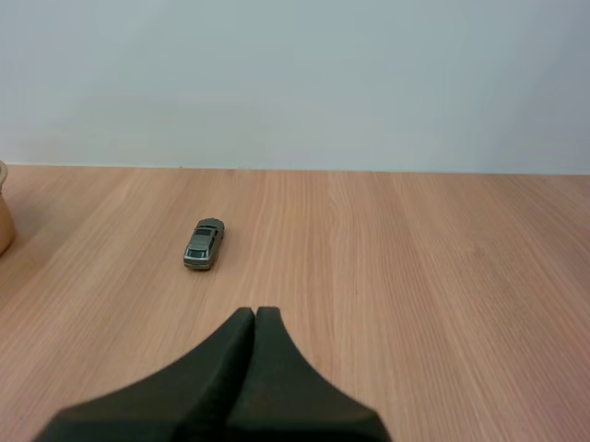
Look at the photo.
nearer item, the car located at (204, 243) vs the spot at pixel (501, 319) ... the spot at pixel (501, 319)
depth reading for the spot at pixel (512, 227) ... 37.7 cm
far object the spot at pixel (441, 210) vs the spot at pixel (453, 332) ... the spot at pixel (441, 210)
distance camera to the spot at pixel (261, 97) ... 43.0 cm
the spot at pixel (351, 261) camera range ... 33.3 cm
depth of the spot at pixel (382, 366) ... 24.4 cm
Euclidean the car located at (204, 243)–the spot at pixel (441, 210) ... 26.4 cm
